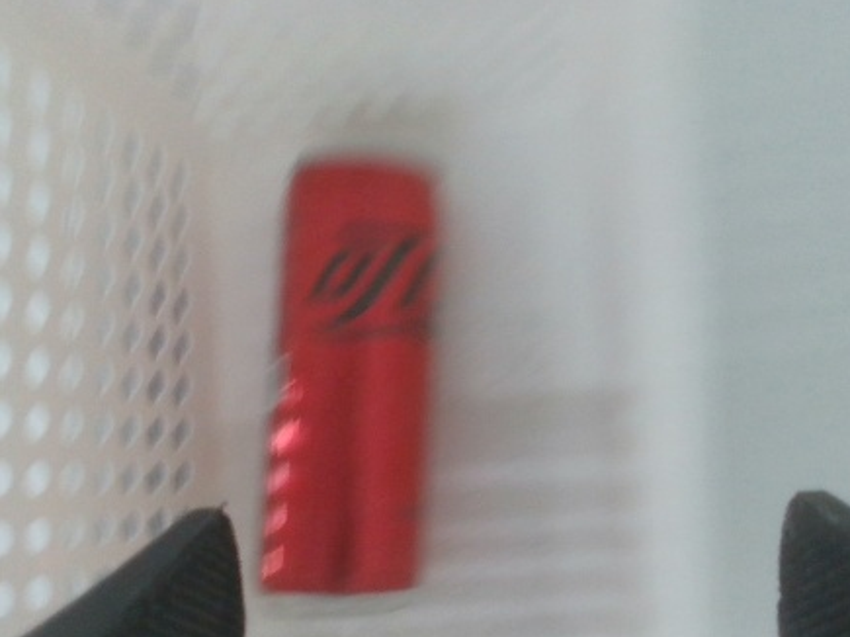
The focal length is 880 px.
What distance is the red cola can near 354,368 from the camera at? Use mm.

276mm.

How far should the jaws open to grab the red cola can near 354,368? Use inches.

1.9in.

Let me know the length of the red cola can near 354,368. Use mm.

137mm.

